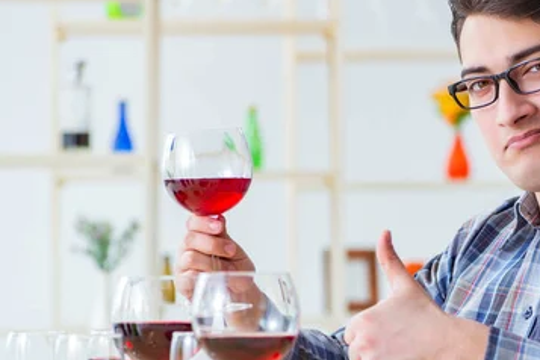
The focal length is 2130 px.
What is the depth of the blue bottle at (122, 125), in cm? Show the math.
Edge pixels: (123, 99), (122, 152)
Physical size ≈ 13.4 cm
Apparent size = √((123 - 122)² + (152 - 99)²) = 53 px
Depth = focal length · physical size / apparent size = 2130 · 13.4 / 53 = 538.5 cm
